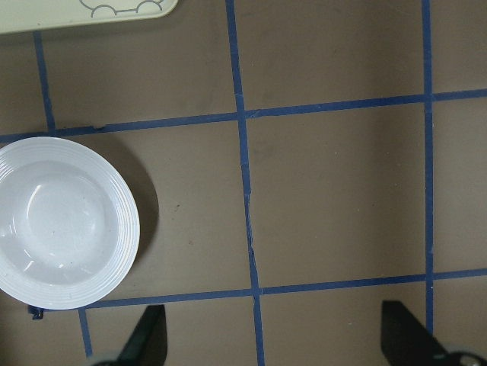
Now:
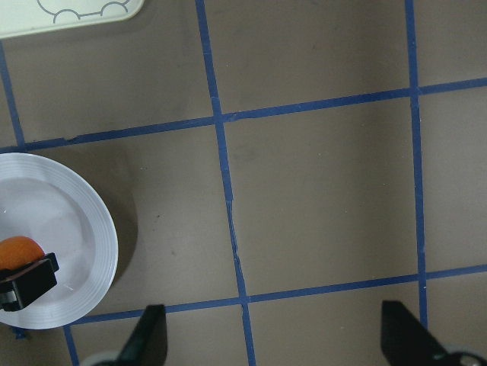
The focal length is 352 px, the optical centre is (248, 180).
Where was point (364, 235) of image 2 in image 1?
[374, 233]
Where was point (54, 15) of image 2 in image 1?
[92, 10]
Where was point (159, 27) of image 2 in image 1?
[190, 26]
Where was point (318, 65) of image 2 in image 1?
[338, 68]
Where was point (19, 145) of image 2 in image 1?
[49, 131]
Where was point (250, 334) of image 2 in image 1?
[260, 326]
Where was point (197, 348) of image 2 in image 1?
[207, 337]
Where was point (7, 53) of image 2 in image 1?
[45, 43]
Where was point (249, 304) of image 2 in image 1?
[261, 296]
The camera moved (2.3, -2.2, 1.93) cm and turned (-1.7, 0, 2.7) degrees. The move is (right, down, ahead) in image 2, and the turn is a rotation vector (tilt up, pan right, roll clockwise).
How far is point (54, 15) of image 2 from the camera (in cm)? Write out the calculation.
In image 1: (92, 10)
Lens distortion: small
Without the rotation = (92, 10) rotated by (1.7, 0, -2.7) degrees = (82, 5)
Disparity in x = 82 - 54 = 28 px
Pixels from centre = 82 - 248 = -166 px
Depth = (focal length · move right - pixels from centre · move ahead) / disparity = (352 · 2.3 - (-166) · 1.93) / 28 = (809.6 - (-320.38)) / 28 = 1129.98 / 28 = 40.4 cm
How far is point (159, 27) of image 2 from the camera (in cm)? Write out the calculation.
In image 1: (190, 26)
Lens distortion: small
Without the rotation = (190, 26) rotated by (1.7, 0, -2.7) degrees = (182, 16)
Disparity in x = 182 - 159 = 23 px
Pixels from centre = 182 - 248 = -66 px
Depth = (focal length · move right - pixels from centre · move ahead) / disparity = (352 · 2.3 - (-66) · 1.93) / 23 = (809.6 - (-127.38)) / 23 = 936.98 / 23 = 40.7 cm
